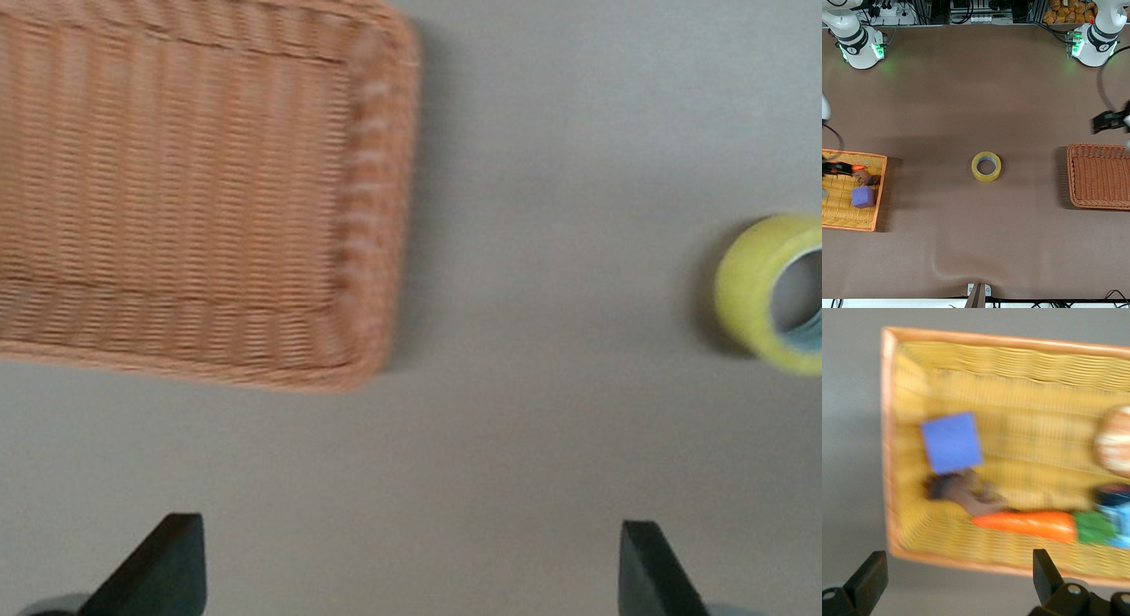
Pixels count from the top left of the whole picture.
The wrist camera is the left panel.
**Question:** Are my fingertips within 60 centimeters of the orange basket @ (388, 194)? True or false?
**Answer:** true

